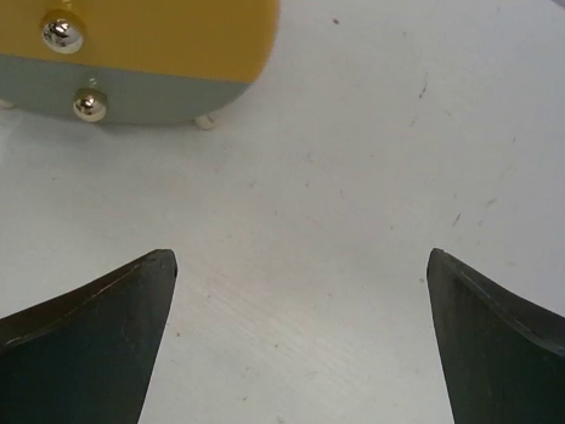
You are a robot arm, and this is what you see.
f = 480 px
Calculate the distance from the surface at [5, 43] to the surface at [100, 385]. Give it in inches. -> about 9.9 inches
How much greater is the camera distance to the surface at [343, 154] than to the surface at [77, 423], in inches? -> about 12.8 inches
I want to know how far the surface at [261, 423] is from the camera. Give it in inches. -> about 13.5 inches
